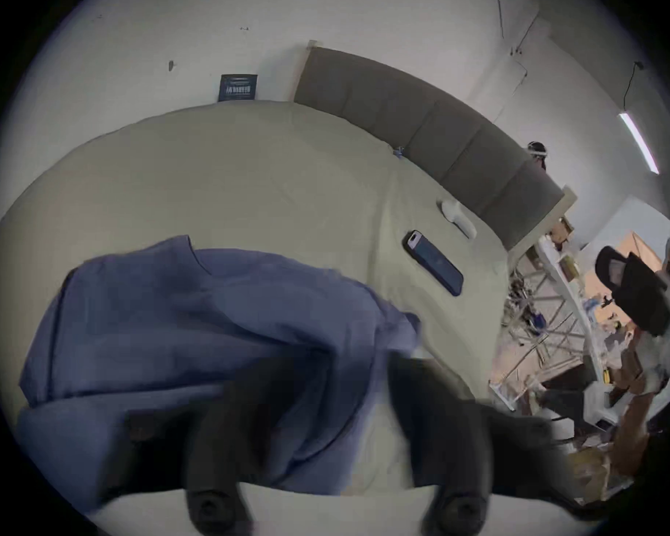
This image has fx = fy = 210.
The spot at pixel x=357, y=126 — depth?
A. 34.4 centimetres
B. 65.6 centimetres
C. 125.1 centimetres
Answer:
B
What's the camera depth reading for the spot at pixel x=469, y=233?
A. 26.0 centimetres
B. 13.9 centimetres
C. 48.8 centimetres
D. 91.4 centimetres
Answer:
C
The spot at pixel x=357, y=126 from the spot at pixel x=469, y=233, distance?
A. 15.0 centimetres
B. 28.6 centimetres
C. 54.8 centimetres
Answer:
C
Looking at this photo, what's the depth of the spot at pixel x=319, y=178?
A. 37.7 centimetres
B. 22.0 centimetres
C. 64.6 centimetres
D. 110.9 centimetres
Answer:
A
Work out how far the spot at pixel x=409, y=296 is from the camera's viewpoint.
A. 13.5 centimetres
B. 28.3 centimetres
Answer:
B
